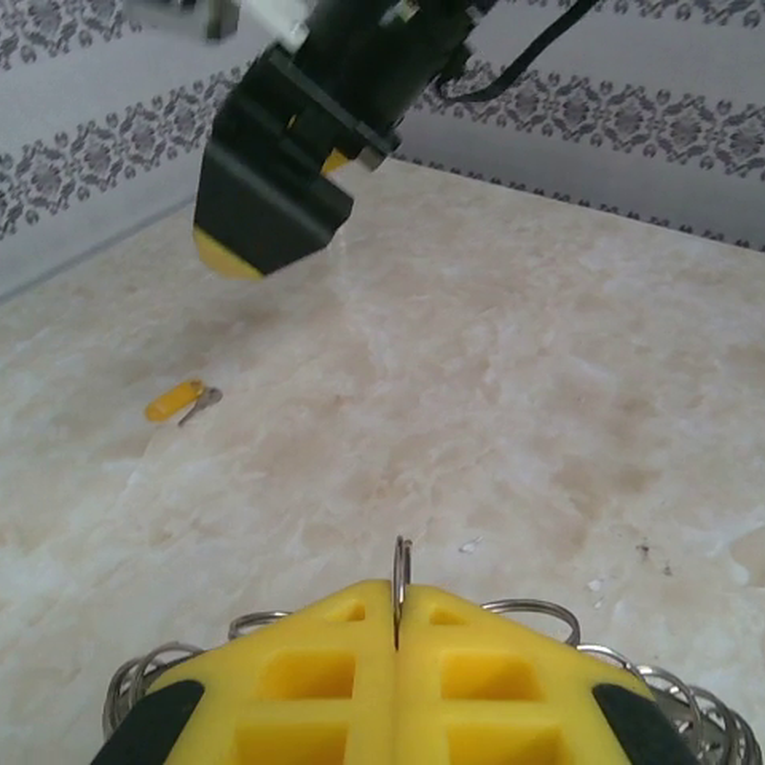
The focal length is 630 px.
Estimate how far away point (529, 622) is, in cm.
33.4
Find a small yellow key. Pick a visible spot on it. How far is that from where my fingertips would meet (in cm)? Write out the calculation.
Where the fingertips would meet: at (397, 616), depth ≈ 9.4 cm
Small yellow key: at (188, 391), depth ≈ 47.5 cm
Forward = object depth − fingertip depth = 47.5 − 9.4 = 38.1 cm
Right of the fingertips ≈ -15.5 cm
Down from the fingertips ≈ -3.2 cm
Distance = √(forward² + right² + down²) = √(38.1² + (-15.5)² + (-3.2)²) = 41.3 cm
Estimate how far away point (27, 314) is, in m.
0.56
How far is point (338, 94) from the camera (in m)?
0.26
